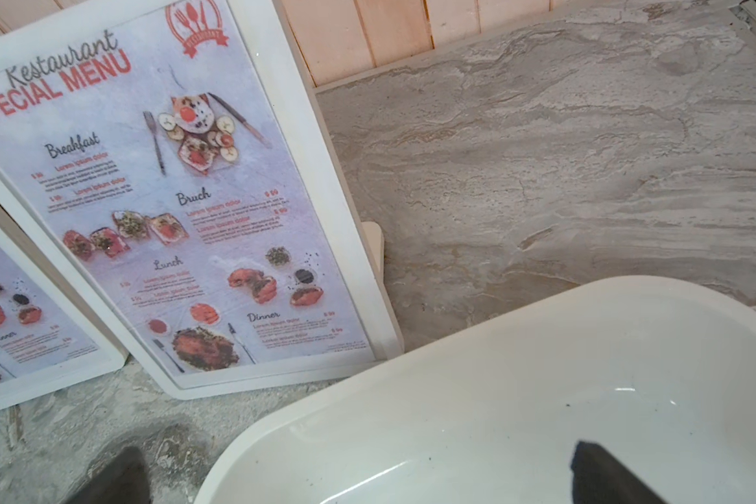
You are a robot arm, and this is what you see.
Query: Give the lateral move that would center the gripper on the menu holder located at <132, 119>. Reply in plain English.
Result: Centering the tool tip on the menu holder located at <132, 119> calls for a sideways translation of 10.2 centimeters to the left.
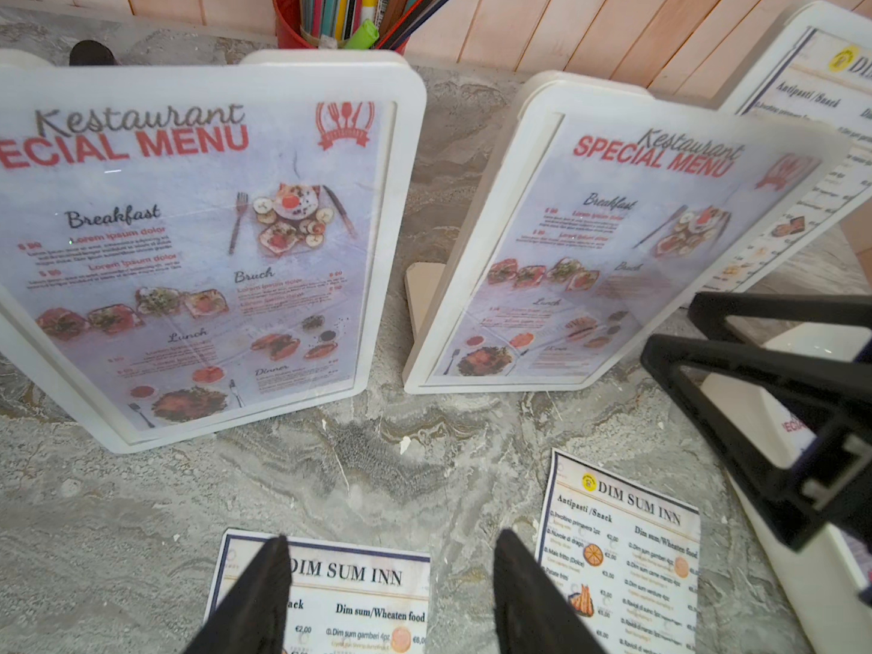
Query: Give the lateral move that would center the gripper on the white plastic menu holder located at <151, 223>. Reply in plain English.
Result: Centering the tool tip on the white plastic menu holder located at <151, 223> calls for a sideways translation of 8.4 centimeters to the left.
